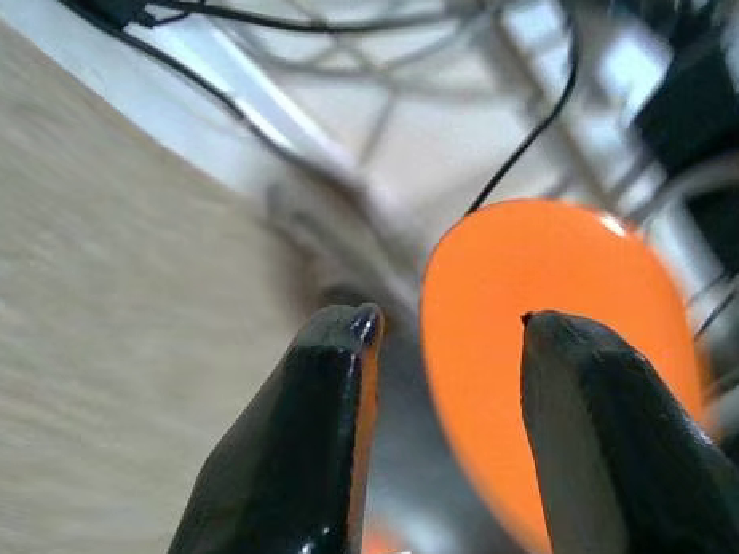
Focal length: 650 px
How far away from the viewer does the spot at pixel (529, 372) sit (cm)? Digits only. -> 9.8
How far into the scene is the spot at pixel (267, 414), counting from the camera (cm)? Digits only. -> 6.8
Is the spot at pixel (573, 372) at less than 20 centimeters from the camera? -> yes
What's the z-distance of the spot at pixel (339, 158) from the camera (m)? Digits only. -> 0.562
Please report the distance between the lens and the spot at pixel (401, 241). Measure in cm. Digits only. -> 61.3
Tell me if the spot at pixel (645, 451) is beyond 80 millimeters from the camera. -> no
